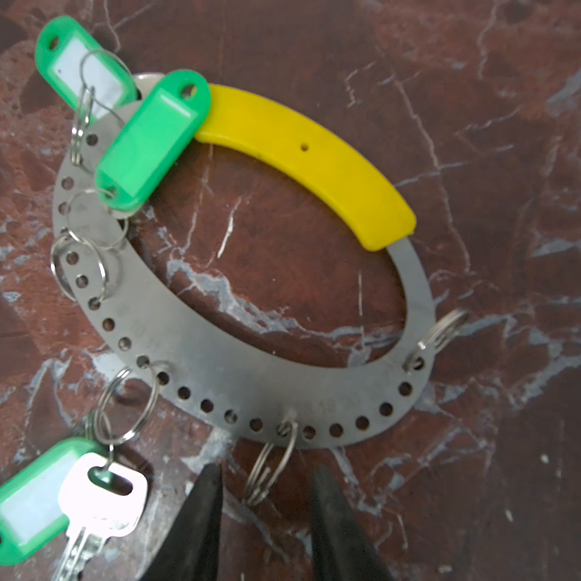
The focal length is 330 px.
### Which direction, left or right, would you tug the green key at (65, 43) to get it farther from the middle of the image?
left

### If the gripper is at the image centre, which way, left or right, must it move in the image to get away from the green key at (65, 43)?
right

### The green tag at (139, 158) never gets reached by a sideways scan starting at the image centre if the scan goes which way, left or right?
right

